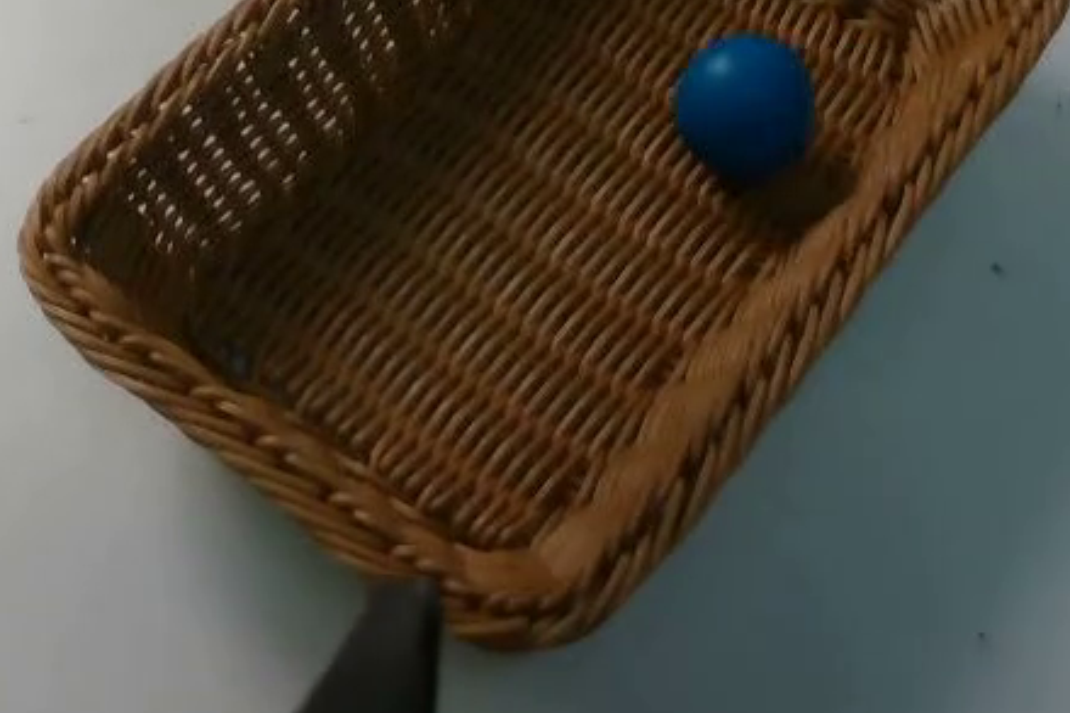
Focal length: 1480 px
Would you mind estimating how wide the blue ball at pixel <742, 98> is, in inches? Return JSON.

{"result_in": 1.6}

